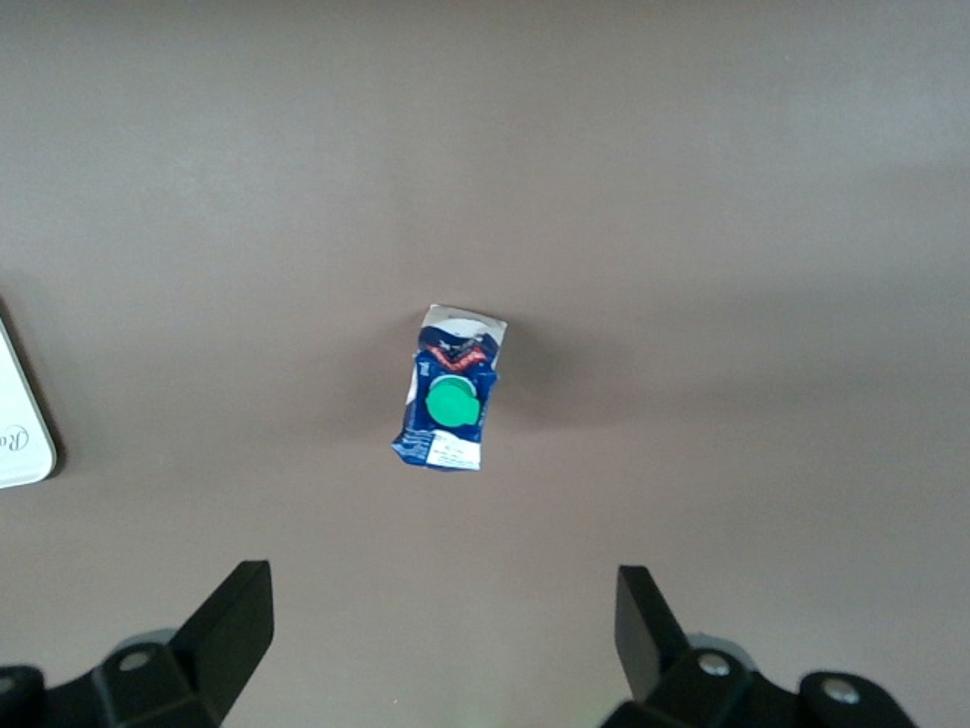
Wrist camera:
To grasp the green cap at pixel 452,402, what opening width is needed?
It measures about 3.4 centimeters.
